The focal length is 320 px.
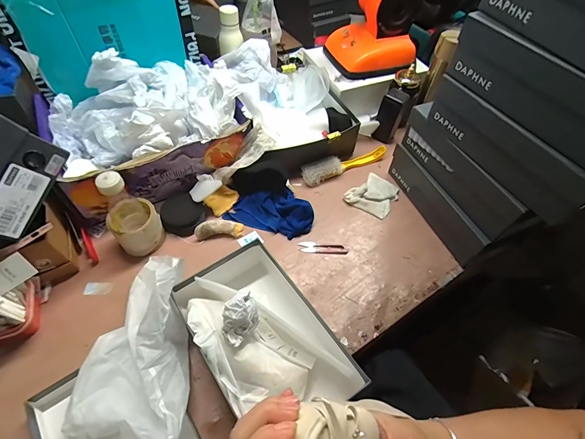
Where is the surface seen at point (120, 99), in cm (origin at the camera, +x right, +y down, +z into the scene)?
(-35.1, -24.4, 66.0)

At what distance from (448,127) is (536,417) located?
46.2 centimetres

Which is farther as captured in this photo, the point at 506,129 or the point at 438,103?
the point at 438,103

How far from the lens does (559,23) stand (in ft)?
1.34

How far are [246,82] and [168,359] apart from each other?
0.56m

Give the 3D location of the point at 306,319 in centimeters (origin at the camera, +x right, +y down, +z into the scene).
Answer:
(2.5, 18.0, 58.9)

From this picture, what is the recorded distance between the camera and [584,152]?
0.49 metres

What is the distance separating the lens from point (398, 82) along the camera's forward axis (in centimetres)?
83.7

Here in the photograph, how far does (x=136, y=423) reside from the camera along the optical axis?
1.433 feet

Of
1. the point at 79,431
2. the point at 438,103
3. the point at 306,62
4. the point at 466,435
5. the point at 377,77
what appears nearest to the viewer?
the point at 466,435

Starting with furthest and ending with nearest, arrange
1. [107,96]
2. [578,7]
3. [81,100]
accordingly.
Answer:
1. [81,100]
2. [107,96]
3. [578,7]

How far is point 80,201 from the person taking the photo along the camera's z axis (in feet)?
2.05

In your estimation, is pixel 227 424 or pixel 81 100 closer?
pixel 227 424

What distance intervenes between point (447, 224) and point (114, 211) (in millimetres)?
650

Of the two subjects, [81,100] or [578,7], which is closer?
[578,7]

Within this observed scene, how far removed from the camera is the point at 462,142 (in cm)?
58.6

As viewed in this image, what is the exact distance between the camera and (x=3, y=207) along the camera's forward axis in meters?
0.46

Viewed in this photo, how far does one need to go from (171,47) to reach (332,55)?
16.60 inches

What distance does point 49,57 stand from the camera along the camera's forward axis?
678 mm

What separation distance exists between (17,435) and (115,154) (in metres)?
0.49

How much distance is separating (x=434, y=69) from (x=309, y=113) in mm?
335

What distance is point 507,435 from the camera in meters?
0.31

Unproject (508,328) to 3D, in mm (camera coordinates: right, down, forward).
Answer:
(668, 337, 1001)
